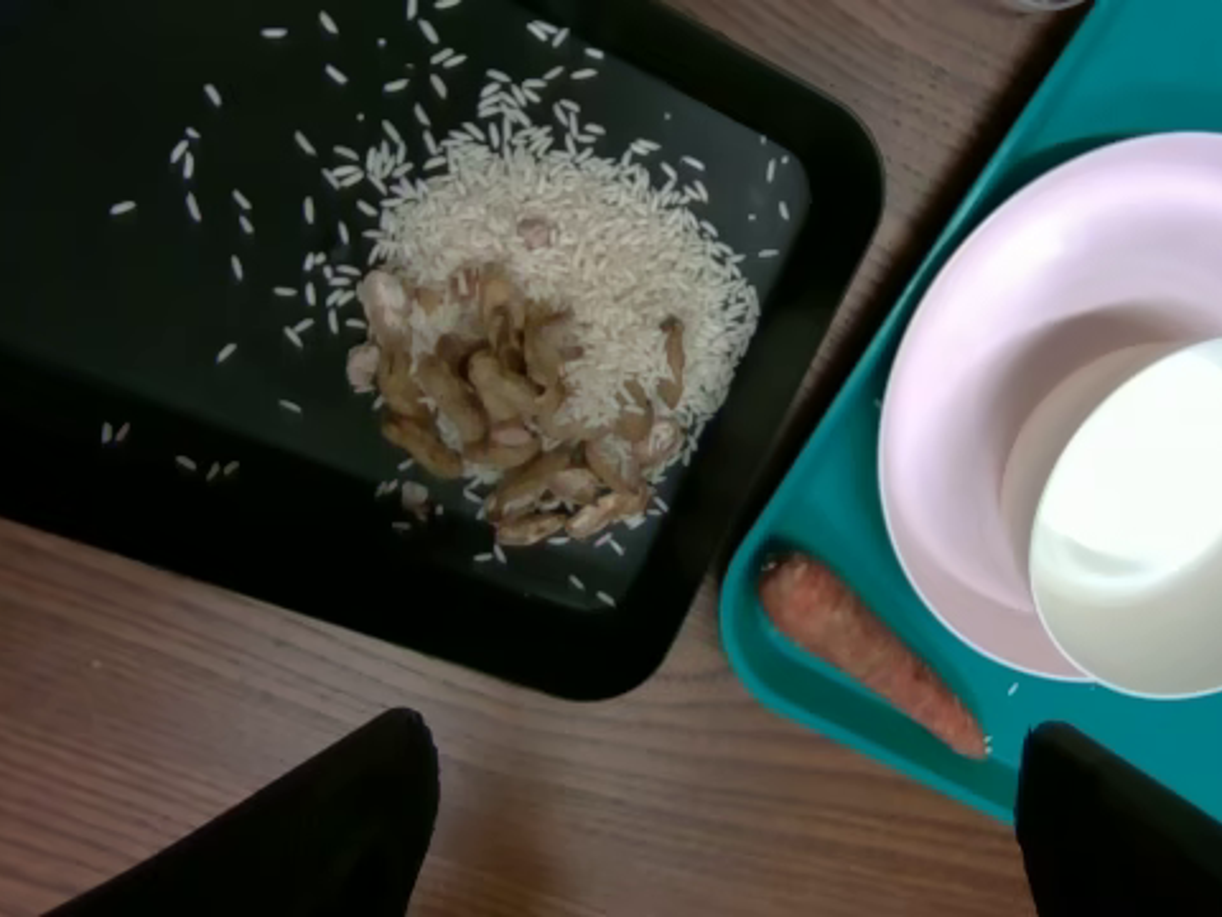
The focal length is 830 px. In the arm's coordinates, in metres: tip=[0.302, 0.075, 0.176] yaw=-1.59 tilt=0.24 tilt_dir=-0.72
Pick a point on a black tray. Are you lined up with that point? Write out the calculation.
Black tray: pixel (80, 306)
Spot straight below the gripper: (644, 424)
Gap right in the picture ~ -0.159 m
Gap up in the picture ~ 0.036 m
Picture right, in the arm's axes = (cos(yaw), sin(yaw)) = (cos(-1.59), sin(-1.59)) = (-0.019, -1.000)
Picture up, in the arm's axes = (-sin(yaw), cos(yaw)) = (1.000, -0.019)
Move = gap right * picture right + gap up * picture up = -0.159 * (-0.019, -1.000) + 0.036 * (1.000, -0.019) = (0.039, 0.158) m
New position = tip + move = (0.302, 0.075) + (0.039, 0.158) = (0.341, 0.233) m
Length of the move = sqrt(0.039**2 + 0.158**2) = 0.163 m
Lined up (within 0.02 m)? 0.163 >= 0.02, so no
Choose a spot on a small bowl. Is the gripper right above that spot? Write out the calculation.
Small bowl: pixel (1213, 513)
Spot straight below the gripper: (644, 424)
Gap right in the picture ~ 0.203 m
Gap up in the picture ~ -0.038 m
Picture right, in the arm's axes = (cos(yaw), sin(yaw)) = (cos(-1.59), sin(-1.59)) = (-0.019, -1.000)
Picture up, in the arm's axes = (-sin(yaw), cos(yaw)) = (1.000, -0.019)
Move = gap right * picture right + gap up * picture up = 0.203 * (-0.019, -1.000) + (-0.038) * (1.000, -0.019) = (-0.042, -0.202) m
New position = tip + move = (0.302, 0.075) + (-0.042, -0.202) = (0.260, -0.127) m
Length of the move = sqrt((-0.042)**2 + (-0.202)**2) = 0.206 m
Lined up (within 0.02 m)? 0.206 >= 0.02, so no
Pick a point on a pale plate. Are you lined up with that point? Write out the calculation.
Pale plate: pixel (1182, 240)
Spot straight below the gripper: (644, 424)
Gap right in the picture ~ 0.176 m
Gap up in the picture ~ 0.056 m
Picture right, in the arm's axes = (cos(yaw), sin(yaw)) = (cos(-1.59), sin(-1.59)) = (-0.019, -1.000)
Picture up, in the arm's axes = (-sin(yaw), cos(yaw)) = (1.000, -0.019)
Move = gap right * picture right + gap up * picture up = 0.176 * (-0.019, -1.000) + 0.056 * (1.000, -0.019) = (0.053, -0.177) m
New position = tip + move = (0.302, 0.075) + (0.053, -0.177) = (0.355, -0.102) m
Length of the move = sqrt(0.053**2 + (-0.177)**2) = 0.185 m
Lined up (within 0.02 m)? 0.185 >= 0.02, so no
